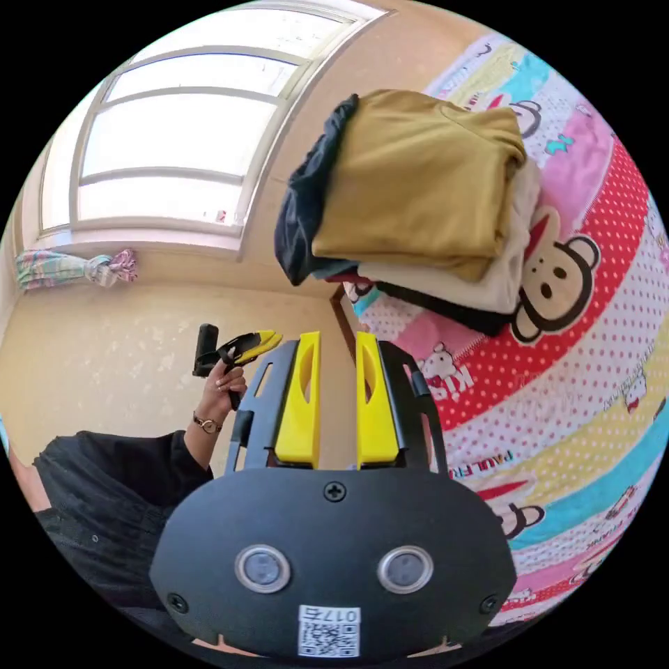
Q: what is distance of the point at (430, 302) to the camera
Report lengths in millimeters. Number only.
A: 251
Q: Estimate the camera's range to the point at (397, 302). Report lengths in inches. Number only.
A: 12.2
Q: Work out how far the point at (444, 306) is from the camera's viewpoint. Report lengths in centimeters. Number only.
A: 23.6
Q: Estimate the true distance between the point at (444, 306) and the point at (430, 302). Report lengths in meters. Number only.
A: 0.022
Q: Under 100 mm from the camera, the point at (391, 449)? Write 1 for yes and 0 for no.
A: 1
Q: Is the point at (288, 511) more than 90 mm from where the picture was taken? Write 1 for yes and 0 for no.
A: 0
